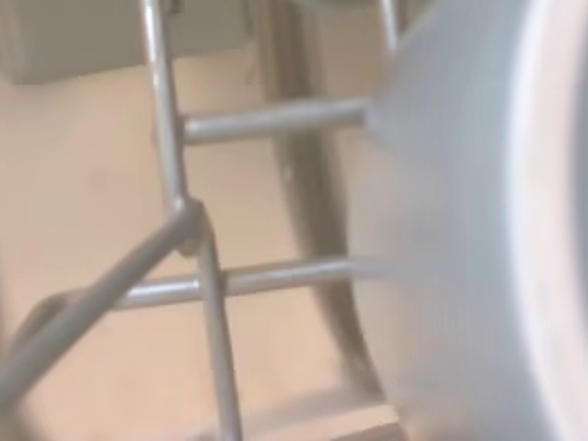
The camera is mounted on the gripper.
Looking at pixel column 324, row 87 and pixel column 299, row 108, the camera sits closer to pixel column 299, row 108.
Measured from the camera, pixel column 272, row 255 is 45.9 centimetres away.
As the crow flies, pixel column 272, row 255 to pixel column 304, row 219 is 1.7 centimetres.
